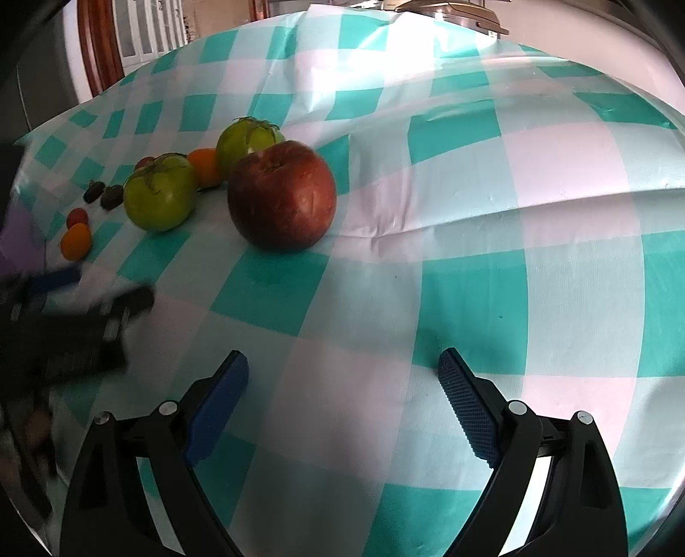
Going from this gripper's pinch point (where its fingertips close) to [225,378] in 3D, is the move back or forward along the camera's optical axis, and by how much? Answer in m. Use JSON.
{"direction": "back", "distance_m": 0.040}

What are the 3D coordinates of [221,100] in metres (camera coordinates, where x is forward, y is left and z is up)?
(0.261, 0.162, 0.249)

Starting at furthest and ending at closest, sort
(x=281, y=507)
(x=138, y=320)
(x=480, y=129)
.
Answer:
(x=138, y=320)
(x=480, y=129)
(x=281, y=507)

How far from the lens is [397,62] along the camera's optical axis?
0.212 m

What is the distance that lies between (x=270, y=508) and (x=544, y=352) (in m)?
0.136

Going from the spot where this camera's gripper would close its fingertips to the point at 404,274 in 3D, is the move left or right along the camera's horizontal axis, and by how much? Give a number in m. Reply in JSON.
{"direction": "right", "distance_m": 0.032}

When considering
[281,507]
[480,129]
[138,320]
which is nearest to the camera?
[281,507]

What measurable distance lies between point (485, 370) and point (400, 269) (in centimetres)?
7.1

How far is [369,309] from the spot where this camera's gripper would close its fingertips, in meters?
0.028

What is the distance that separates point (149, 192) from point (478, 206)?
21.0 cm

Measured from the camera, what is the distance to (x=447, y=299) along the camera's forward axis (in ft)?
0.407

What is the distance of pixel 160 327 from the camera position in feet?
0.427

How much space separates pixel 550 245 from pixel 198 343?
0.177 meters

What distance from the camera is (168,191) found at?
0.152 m

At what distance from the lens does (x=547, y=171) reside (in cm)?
8.3

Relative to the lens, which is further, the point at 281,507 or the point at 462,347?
the point at 462,347

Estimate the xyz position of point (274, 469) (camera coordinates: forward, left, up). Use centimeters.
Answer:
(9.0, 2.9, -7.8)

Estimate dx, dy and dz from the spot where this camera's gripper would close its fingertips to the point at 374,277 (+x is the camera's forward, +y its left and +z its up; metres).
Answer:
(0.018, -0.016, 0.042)

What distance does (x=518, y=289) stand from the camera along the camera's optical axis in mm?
99

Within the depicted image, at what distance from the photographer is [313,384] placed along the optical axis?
0.113 metres

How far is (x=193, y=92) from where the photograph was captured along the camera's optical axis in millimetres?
256

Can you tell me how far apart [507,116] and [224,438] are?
212mm

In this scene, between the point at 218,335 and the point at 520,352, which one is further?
the point at 218,335

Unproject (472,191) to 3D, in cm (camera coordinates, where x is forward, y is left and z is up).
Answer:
(11.3, -6.3, 4.6)

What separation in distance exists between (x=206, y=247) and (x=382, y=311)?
0.127 meters

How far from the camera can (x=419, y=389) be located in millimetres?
110

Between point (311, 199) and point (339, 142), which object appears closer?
point (311, 199)
